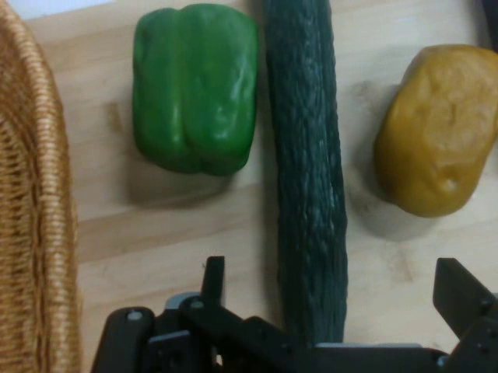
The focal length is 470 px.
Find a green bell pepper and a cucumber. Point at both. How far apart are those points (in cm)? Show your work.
Green bell pepper: pixel (196, 52), depth ~ 22.4 cm
Cucumber: pixel (299, 36), depth ~ 23.8 cm
Gap across the image ~ 5.2 cm
Depth gap = 23.8 - 22.4 = 1.4 cm
Total distance = sqrt(gap across the image**2 + depth gap**2) = sqrt(5.2**2 + 1.4**2) = 5.4 cm
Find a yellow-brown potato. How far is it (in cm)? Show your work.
Location: (434, 140)
Edge pixels: (407, 210), (472, 46)
Size in the image = sqrt((472 - 407)**2 + (210 - 46)**2) = 176 px
Real size ~ 8.6 cm
Distance = focal length * real size / size in the image = 470 * 8.6 / 176 = 23.0 cm
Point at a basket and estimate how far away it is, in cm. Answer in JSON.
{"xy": [33, 302], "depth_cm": 24.6}
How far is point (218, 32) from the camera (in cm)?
22.5
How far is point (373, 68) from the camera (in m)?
0.279
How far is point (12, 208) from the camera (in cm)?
26.1
